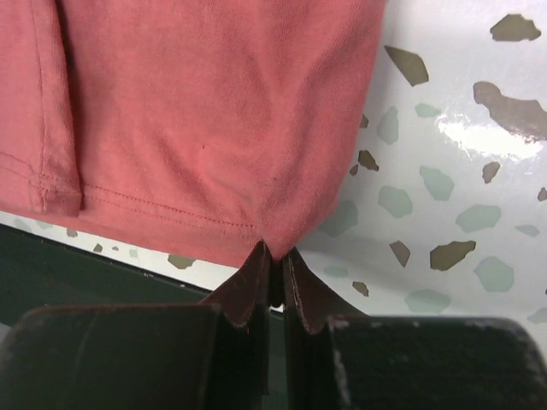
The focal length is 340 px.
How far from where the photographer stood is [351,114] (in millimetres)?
115

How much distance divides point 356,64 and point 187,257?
0.13 metres

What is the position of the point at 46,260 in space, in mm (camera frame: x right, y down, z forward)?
(-165, 36, 234)

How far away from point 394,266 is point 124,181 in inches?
5.28

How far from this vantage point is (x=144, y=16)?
0.13m

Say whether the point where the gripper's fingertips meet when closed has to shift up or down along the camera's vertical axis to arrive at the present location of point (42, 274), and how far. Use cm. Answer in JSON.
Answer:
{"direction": "down", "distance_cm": 2.9}

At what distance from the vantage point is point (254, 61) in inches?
4.75

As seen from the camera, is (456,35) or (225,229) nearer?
(456,35)

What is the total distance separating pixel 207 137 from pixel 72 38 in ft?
0.23

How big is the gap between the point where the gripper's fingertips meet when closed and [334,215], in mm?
30

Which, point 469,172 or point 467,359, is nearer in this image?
point 467,359

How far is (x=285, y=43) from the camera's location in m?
0.11

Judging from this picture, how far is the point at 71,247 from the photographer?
223 mm

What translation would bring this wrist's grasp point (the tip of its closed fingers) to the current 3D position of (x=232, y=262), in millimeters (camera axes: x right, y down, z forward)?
(-22, 8, 20)

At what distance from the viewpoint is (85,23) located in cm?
13.5

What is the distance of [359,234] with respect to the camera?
0.15 meters

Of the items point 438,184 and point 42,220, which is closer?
point 438,184

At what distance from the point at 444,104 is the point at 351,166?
4.0 centimetres

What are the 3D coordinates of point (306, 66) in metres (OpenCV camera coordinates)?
(0.009, -0.048, 0.111)

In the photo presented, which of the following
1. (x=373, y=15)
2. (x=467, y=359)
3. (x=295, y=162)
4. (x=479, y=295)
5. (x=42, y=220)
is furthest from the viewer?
(x=42, y=220)

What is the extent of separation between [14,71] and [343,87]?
15.3cm

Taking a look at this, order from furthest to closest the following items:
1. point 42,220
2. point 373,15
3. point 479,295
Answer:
point 42,220 > point 479,295 > point 373,15

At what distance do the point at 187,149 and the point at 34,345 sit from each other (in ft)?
0.40

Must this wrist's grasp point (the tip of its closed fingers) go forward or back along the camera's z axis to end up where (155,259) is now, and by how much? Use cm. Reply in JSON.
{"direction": "forward", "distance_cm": 5.1}

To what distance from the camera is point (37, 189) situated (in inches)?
6.79

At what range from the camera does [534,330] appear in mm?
145

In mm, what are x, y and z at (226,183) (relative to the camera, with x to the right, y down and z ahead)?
(-22, -11, 140)
